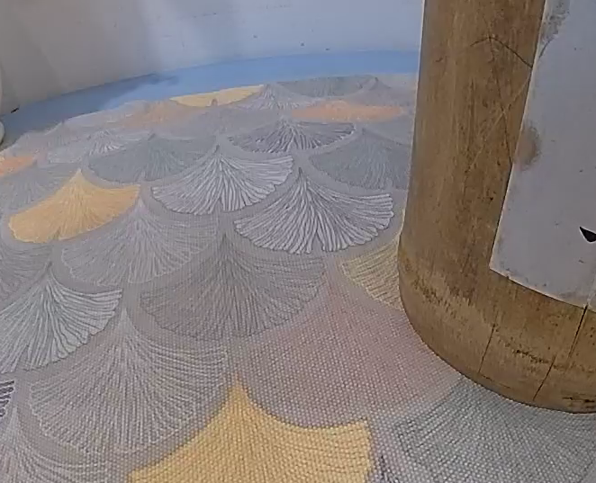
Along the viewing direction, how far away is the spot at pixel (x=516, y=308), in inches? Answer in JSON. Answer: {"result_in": 4.6}
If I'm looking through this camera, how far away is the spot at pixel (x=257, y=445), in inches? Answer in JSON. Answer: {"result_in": 4.8}
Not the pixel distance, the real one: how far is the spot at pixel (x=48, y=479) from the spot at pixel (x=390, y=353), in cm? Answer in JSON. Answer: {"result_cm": 9.6}
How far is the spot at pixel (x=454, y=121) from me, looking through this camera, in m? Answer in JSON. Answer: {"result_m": 0.113}
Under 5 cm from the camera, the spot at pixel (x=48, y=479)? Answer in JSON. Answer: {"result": false}
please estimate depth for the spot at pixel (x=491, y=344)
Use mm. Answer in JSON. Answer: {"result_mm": 127}
